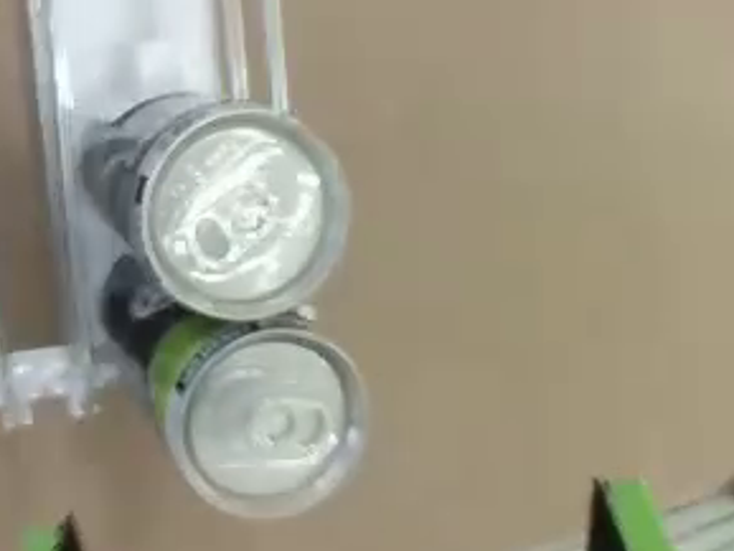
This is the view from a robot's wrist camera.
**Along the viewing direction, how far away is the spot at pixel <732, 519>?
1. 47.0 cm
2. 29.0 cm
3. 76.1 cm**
3

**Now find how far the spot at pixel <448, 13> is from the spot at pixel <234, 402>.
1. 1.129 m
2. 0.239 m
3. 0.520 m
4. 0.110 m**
2

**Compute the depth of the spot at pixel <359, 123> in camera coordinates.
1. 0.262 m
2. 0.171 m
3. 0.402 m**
3

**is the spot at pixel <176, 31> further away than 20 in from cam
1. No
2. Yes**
1

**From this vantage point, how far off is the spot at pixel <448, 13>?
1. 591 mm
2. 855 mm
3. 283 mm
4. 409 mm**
4

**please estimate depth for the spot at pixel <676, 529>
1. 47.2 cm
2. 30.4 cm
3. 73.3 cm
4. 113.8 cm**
3

